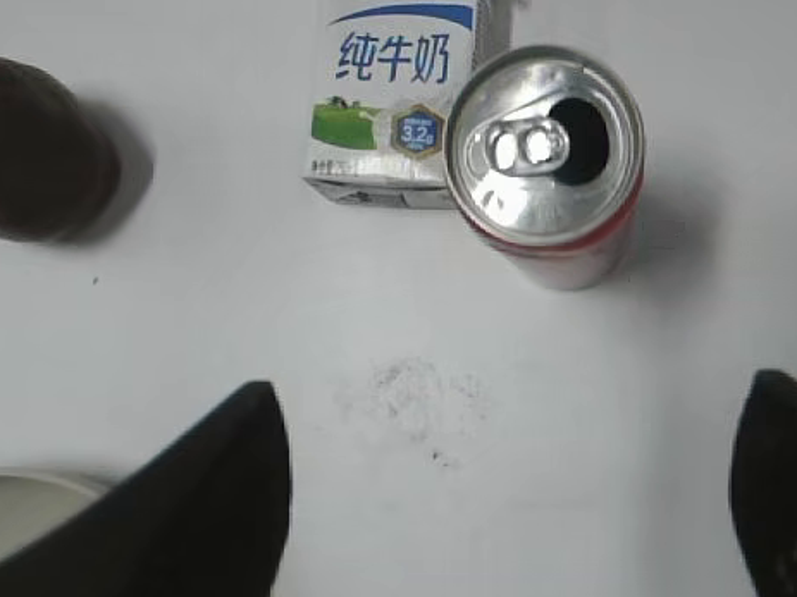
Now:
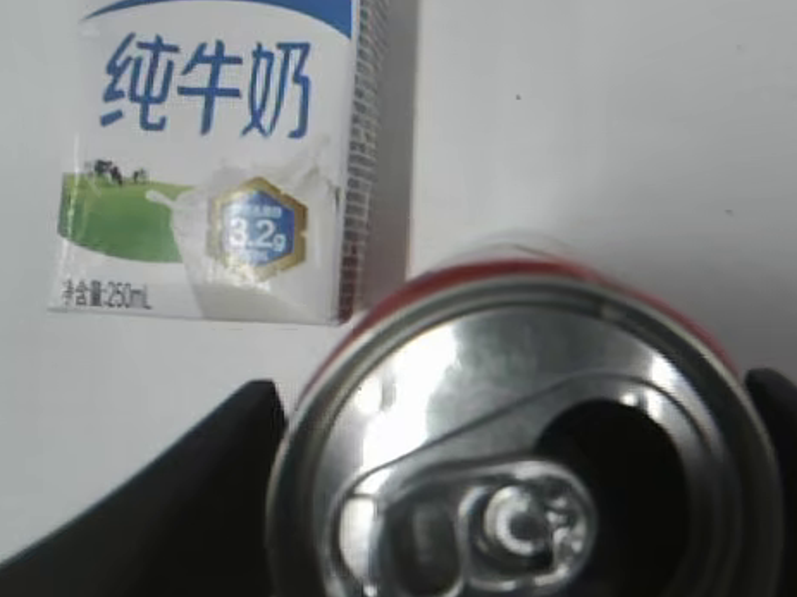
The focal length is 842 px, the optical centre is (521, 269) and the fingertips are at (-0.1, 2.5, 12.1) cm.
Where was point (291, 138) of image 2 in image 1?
[437, 83]
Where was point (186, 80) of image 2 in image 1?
[382, 54]
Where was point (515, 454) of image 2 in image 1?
[538, 117]
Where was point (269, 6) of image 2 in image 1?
[427, 16]
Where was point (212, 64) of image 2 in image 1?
[396, 46]
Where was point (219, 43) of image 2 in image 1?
[400, 36]
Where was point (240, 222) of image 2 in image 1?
[408, 128]
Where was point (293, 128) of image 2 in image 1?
[439, 77]
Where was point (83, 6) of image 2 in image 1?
[328, 18]
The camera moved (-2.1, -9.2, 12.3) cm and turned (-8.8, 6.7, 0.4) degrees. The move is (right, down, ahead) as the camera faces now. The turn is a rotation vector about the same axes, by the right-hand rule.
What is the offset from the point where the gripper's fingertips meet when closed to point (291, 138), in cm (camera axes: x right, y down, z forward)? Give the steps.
Match in image 1: (437, 83)
Lens distortion: small
Without the rotation = (437, 83) rotated by (8.8, -6.7, -0.4) degrees = (327, -63)
Shift in y = -63 − 138 = -201 px
Pixels from centre = -63 − 269 = -332 px
Depth = (focal length × move down − pixels from centre × move ahead) ÷ shift = (842 × (-9.2) − (-332) × 12.3) ÷ (-201) = (-7746.4 − (-4083.6)) ÷ (-201) = -3662.8 ÷ (-201) = 18.2 cm
Right of the camera = (x − centre x) × depth ÷ focal length = (291 − 521) × 18.2 ÷ 842 = -5.0 cm
Down from the camera = (y − centre y) × depth ÷ focal length = (138 − 269) × 18.2 ÷ 842 = -2.8 cm
Offset = (right, down, depth) − fingertips = (-5.0, -2.8, 18.2) − (-0.1, 2.5, 12.1) = (-4.9, -5.3, 6.1) cm
Is that point where the fingertips would close? no
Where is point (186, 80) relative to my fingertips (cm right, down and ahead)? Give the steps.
Match in image 1: (382, 54)
Lens distortion: small
Without the rotation = (382, 54) rotated by (8.8, -6.7, -0.4) degrees = (265, -98)
Shift in y = -98 − 80 = -178 px
Pixels from centre = -98 − 269 = -367 px
Depth = (focal length × move down − pixels from centre × move ahead) ÷ shift = (842 × (-9.2) − (-367) × 12.3) ÷ (-178) = (-7746.4 − (-4514.1)) ÷ (-178) = -3232.3 ÷ (-178) = 18.2 cm
Right of the camera = (x − centre x) × depth ÷ focal length = (186 − 521) × 18.2 ÷ 842 = -7.2 cm
Down from the camera = (y − centre y) × depth ÷ focal length = (80 − 269) × 18.2 ÷ 842 = -4.1 cm
Offset = (right, down, depth) − fingertips = (-7.2, -4.1, 18.2) − (-0.1, 2.5, 12.1) = (-7.1, -6.6, 6.1) cm
Is that point where the fingertips would close? no
